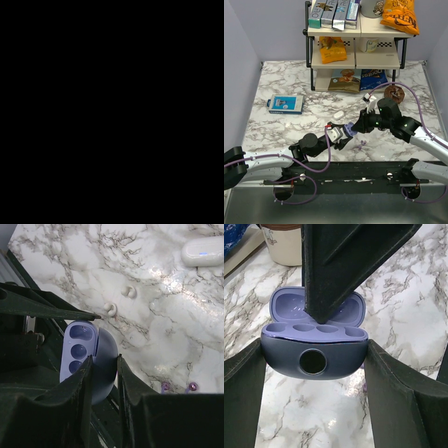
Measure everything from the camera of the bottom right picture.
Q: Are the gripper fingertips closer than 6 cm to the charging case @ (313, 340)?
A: Yep.
